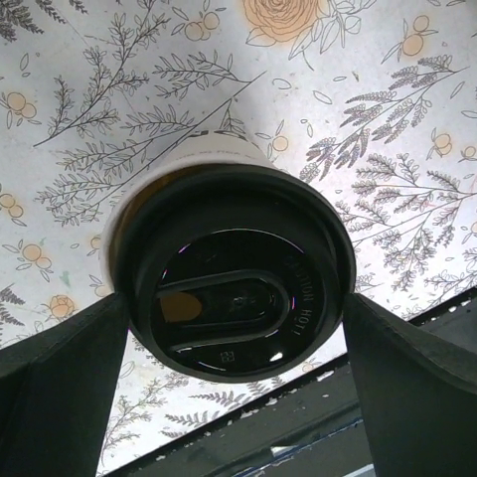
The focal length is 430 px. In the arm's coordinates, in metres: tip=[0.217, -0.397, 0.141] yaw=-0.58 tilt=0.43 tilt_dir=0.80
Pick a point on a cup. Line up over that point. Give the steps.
Cup: at (229, 263)
Going straight down, the gripper lands at: (238, 296)
Offset right in the picture ≈ -0.003 m
Offset up in the picture ≈ 0.014 m
Picture right, in the arm's axes = (cos(yaw), sin(yaw)) = (cos(-0.58), sin(-0.58)) = (0.836, -0.548)
Picture up, in the arm's axes = (-sin(yaw), cos(yaw)) = (0.548, 0.836)
Move = offset right × picture right + offset up × picture up = -0.003 × (0.836, -0.548) + 0.014 × (0.548, 0.836) = (0.005, 0.013) m
New position = tip + move = (0.217, -0.397) + (0.005, 0.013) = (0.222, -0.384) m
Distance to move = √(0.005² + 0.013²) = 0.014 m
Lined up before the move (within 0.02 m)? 0.014 < 0.02, so yes
